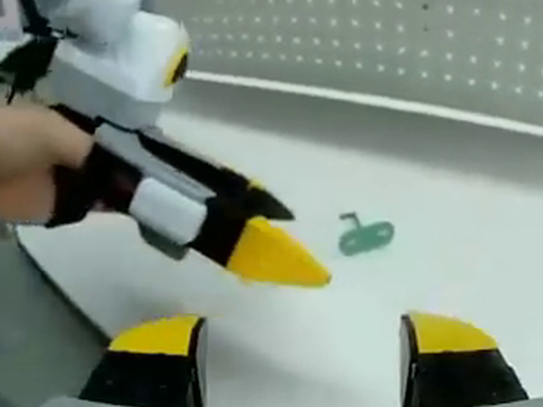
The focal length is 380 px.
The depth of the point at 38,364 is 0.285 m.
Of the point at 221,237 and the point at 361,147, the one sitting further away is the point at 361,147.
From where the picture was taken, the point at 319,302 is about 0.275 m away.
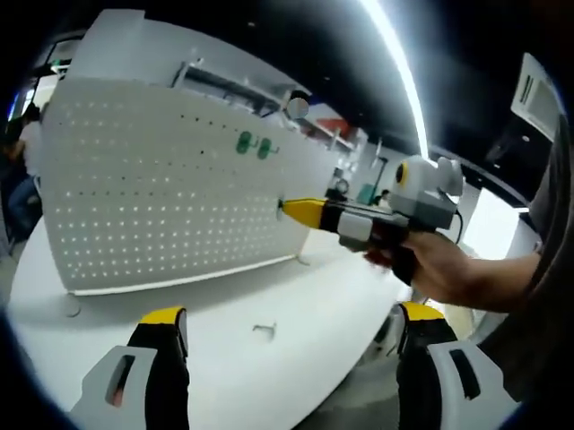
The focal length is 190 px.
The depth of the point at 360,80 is 2.490 m.
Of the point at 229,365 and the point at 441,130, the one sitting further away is the point at 441,130.
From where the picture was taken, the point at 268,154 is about 0.383 m away.
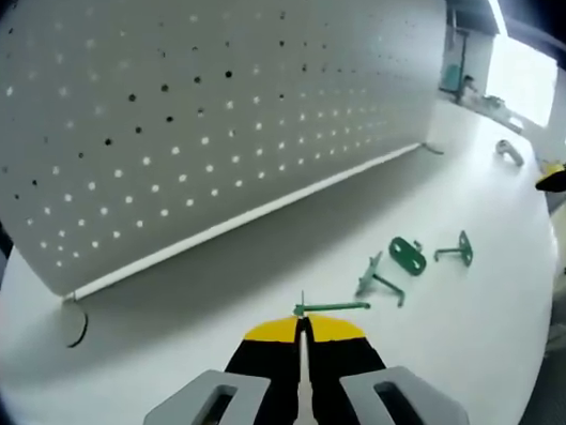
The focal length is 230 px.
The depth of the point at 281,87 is 0.187 m.
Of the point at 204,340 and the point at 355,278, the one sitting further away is the point at 355,278.
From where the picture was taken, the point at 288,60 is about 0.174 m away.
